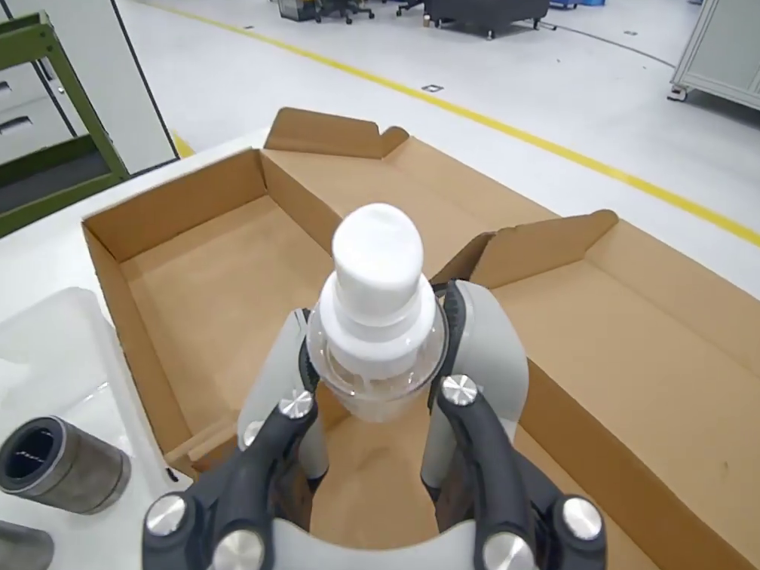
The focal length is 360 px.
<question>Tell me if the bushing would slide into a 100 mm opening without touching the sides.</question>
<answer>Yes.</answer>
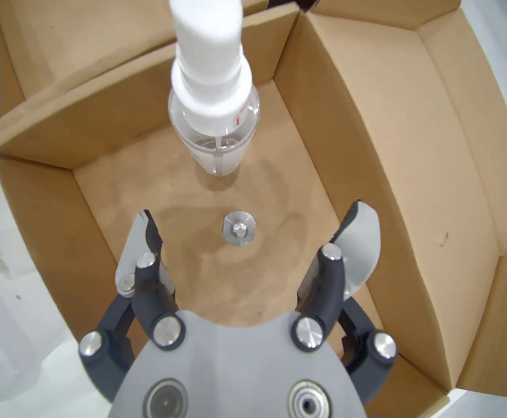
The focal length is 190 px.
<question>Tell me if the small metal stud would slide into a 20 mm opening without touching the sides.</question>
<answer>No.</answer>
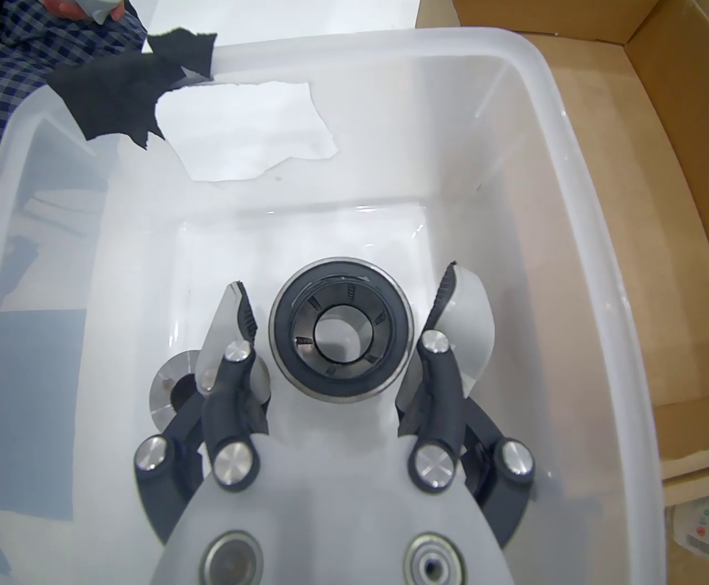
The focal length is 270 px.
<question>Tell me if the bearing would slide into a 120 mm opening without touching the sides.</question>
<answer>Yes.</answer>
